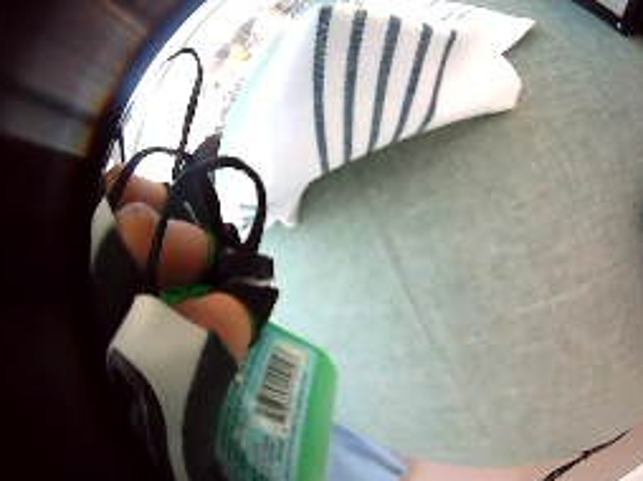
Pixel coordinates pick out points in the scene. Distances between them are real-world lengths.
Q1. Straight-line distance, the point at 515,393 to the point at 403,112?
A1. About 18.7 cm

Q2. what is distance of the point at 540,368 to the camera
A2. About 5.8 cm

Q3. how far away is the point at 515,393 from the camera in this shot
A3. About 7.0 cm

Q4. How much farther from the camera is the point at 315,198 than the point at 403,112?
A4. About 12.0 cm

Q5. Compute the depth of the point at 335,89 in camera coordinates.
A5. About 6.5 cm

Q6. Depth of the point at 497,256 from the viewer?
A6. About 8.2 cm

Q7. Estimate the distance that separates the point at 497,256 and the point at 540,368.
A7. About 8.6 cm

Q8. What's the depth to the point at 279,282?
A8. About 24.8 cm

